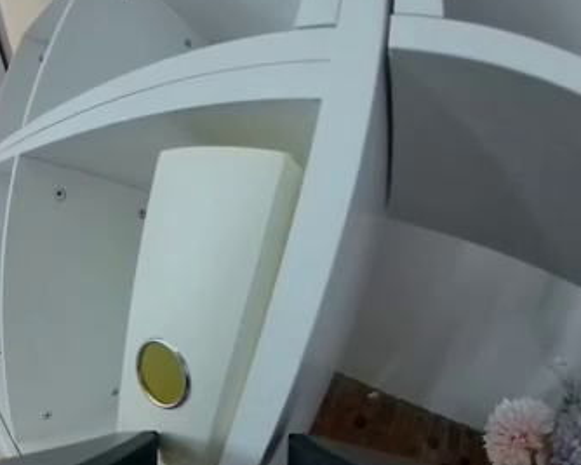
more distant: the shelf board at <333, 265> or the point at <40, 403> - the point at <40, 403>
